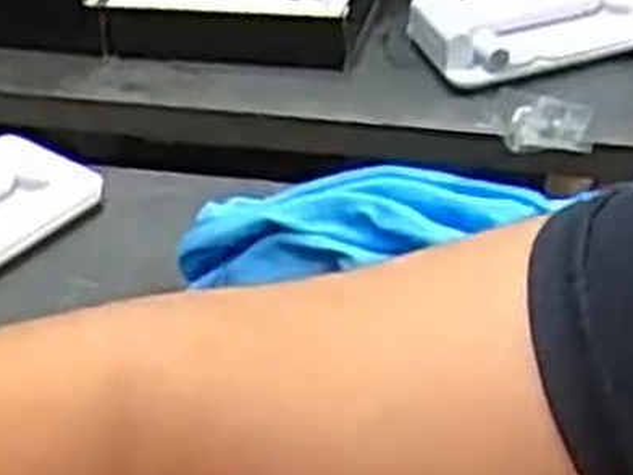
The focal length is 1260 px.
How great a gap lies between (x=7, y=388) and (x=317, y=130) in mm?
317

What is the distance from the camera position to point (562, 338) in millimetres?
237

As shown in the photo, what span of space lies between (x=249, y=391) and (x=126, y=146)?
1.188 ft

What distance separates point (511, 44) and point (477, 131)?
5.0cm

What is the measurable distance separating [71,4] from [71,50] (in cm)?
2.6

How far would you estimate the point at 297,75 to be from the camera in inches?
22.79

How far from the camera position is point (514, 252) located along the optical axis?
0.854ft

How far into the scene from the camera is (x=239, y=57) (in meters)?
0.592

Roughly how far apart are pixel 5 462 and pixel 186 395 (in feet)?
0.129

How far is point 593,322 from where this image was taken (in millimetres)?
237

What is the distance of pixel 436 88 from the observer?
1.816ft

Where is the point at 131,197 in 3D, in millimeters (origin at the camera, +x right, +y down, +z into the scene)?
(-75, -16, 516)

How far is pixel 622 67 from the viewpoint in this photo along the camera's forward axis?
1.842 ft

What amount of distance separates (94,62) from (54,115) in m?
0.032

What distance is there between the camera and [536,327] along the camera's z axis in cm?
23.9

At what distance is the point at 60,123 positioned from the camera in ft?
1.950

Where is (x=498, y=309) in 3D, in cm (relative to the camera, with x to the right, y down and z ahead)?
(3.5, 1.4, 24.4)

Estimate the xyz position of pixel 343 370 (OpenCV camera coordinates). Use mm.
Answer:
(5, 26, 244)
